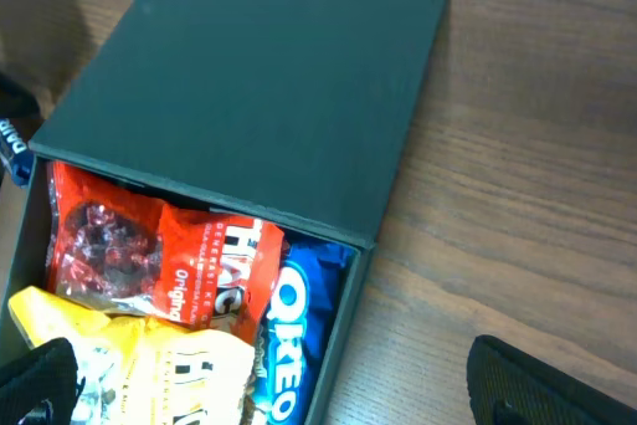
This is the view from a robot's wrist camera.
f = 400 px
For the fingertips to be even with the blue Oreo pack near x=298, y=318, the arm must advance 108 millimeters.
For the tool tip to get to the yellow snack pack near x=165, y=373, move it 54 millimeters to the left, 91 millimeters down and 89 millimeters forward.
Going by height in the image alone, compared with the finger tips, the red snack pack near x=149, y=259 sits higher.
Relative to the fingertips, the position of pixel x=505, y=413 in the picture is lower.
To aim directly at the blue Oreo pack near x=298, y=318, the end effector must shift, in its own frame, down.
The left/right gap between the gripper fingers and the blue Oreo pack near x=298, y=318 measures 17 millimeters to the right.
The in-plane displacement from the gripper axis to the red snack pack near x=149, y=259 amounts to 71 millimeters to the left and 50 millimeters down.
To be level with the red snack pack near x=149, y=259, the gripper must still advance 138 millimeters.
